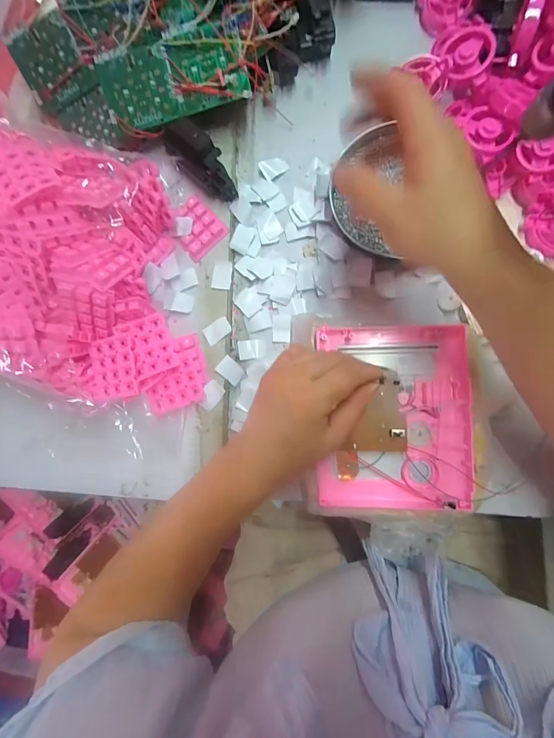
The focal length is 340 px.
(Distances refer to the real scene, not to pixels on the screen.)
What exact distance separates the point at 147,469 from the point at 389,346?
27.9 cm

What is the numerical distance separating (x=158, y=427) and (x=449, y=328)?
300 millimetres

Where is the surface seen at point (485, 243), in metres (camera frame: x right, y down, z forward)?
(0.118, -0.071, 0.191)

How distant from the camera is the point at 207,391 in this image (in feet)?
1.149

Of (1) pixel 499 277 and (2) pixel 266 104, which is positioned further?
(2) pixel 266 104

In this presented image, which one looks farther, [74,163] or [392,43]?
[392,43]

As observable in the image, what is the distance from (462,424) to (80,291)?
0.361 metres

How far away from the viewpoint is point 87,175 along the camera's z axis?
1.036ft

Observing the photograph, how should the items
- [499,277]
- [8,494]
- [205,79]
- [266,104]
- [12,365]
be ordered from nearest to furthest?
[499,277] < [12,365] < [205,79] < [266,104] < [8,494]

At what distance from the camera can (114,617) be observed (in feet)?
0.871

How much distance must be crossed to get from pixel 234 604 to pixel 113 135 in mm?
563

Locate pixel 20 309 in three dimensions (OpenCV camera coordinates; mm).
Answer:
(-227, -53, 299)

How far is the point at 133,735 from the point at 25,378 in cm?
26.3

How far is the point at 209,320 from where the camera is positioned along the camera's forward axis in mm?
359

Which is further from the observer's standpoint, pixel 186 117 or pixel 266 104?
pixel 266 104

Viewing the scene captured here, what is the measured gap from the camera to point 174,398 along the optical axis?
348 millimetres

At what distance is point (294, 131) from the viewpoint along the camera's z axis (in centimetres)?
37.2

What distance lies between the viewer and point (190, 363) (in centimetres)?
34.3

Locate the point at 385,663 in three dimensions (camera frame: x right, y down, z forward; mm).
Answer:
(67, 181, 207)

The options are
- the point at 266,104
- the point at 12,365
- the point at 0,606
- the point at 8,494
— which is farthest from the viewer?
the point at 0,606

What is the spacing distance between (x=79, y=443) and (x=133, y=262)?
0.207 m

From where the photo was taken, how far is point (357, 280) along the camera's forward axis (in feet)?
1.156

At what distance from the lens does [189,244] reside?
1.188ft
